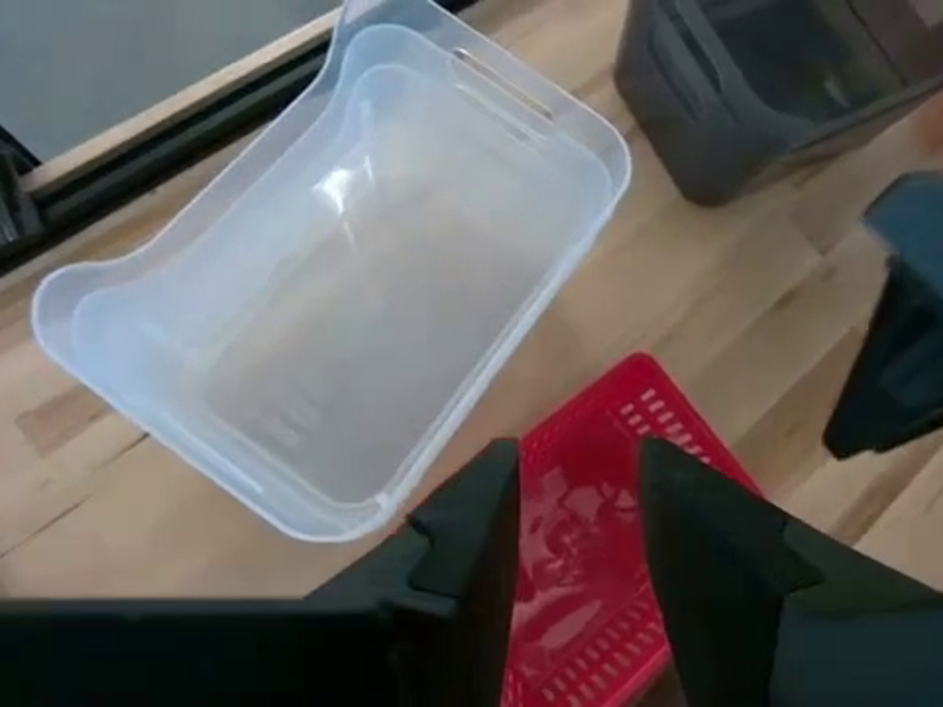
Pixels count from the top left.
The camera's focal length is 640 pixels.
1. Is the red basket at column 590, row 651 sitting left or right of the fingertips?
right
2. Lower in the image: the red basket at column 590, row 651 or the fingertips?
the red basket at column 590, row 651
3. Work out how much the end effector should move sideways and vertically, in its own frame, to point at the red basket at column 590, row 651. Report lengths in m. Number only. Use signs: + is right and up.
(0.021, -0.192)
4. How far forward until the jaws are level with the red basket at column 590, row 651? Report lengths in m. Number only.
0.154
